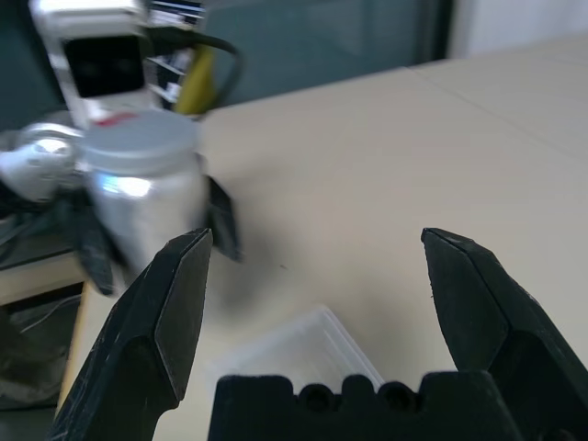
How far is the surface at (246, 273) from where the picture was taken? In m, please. 0.360 m
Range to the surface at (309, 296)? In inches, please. 12.8 in
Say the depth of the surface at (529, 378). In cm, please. 7.4 cm
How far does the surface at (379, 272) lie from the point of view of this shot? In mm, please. 335 mm
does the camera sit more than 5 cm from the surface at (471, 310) yes
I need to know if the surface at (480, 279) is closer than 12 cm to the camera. yes
